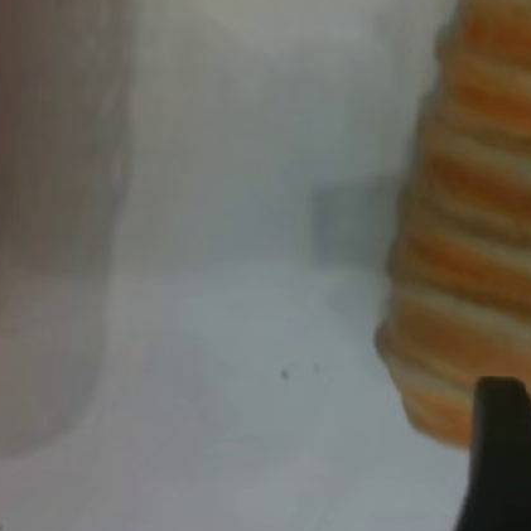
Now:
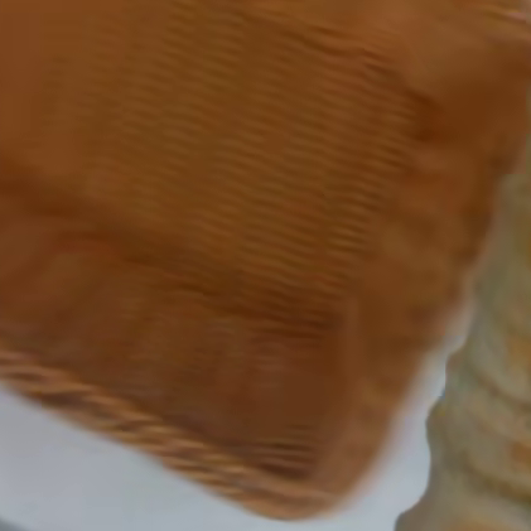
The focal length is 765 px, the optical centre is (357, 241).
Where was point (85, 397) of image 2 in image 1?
out of view
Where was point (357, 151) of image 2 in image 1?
out of view
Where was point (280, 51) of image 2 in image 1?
out of view
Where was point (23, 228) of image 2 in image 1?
out of view
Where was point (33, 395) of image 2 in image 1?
out of view
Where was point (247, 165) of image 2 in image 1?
out of view
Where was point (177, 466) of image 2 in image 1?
out of view
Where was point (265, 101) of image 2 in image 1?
out of view
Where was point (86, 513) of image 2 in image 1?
out of view
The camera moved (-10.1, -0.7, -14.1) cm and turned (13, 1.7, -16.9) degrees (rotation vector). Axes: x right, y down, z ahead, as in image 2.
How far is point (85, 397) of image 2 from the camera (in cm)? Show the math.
Match in image 1: out of view, so can't triangulate
Estimated depth ~ 26.9 cm
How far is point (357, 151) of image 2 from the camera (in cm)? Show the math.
Match in image 1: out of view, so can't triangulate
Estimated depth ~ 32.9 cm
